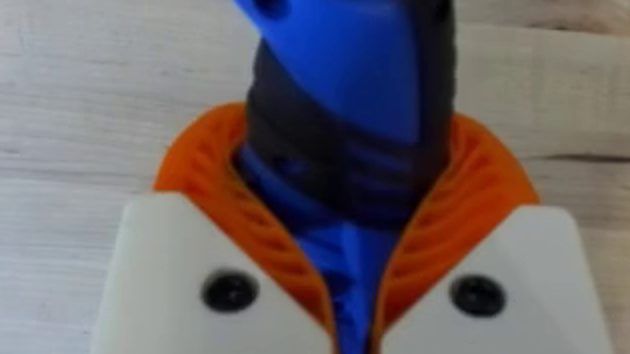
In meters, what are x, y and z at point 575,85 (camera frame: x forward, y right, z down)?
(0.351, 0.127, -0.045)

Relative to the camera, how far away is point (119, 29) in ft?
1.186

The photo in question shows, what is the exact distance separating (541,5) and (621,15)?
1.53 inches

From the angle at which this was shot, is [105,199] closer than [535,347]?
No

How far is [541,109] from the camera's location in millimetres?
353

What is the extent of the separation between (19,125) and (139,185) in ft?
0.226

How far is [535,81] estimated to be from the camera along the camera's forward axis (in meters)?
0.351

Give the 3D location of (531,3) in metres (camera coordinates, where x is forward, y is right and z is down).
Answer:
(0.337, 0.102, -0.082)

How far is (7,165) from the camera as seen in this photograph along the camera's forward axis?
375mm

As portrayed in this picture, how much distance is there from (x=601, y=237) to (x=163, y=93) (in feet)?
0.743

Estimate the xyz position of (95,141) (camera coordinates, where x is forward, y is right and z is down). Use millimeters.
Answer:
(372, -111, -19)

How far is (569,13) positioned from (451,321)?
0.264m

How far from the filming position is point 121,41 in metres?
0.363

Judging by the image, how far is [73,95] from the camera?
369 millimetres

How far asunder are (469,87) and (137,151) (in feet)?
0.551

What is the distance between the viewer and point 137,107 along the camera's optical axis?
1.208ft

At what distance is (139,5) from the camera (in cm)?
35.8

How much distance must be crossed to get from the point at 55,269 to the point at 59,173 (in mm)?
48

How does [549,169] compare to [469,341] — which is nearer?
[469,341]

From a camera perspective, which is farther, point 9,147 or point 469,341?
point 9,147

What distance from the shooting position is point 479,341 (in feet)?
0.367
